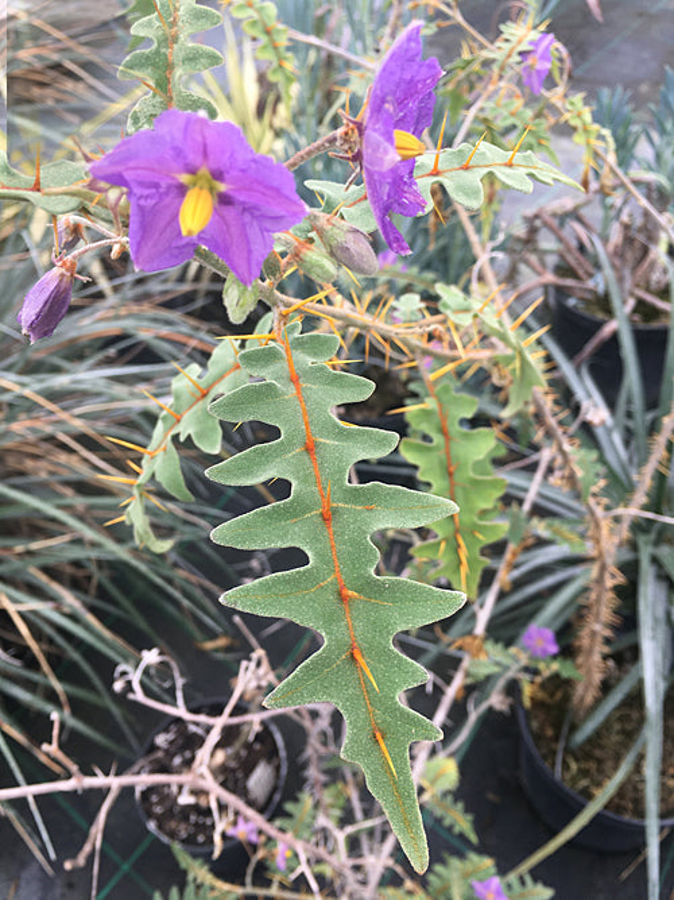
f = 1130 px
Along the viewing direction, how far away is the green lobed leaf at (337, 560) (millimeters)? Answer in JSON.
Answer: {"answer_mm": 239}
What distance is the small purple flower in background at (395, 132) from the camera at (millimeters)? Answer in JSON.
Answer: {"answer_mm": 249}
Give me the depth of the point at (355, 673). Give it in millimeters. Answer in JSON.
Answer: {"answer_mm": 231}
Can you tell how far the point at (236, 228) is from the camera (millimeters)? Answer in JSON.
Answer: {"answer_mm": 237}
